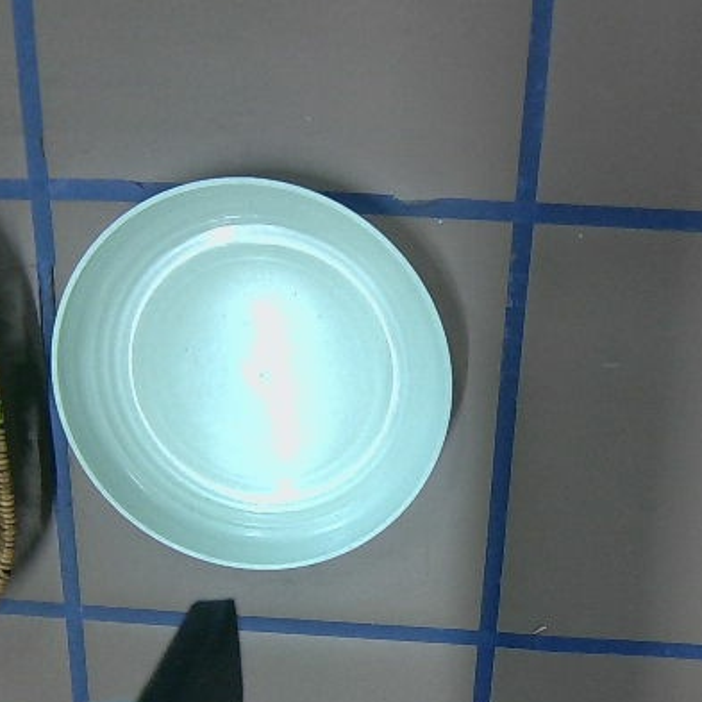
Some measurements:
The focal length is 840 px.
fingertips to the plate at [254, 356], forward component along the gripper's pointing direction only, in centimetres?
26.8 centimetres
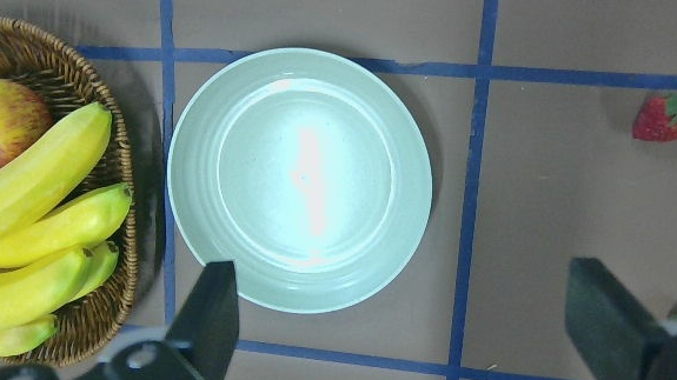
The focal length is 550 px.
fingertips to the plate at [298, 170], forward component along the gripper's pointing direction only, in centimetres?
25.3 centimetres
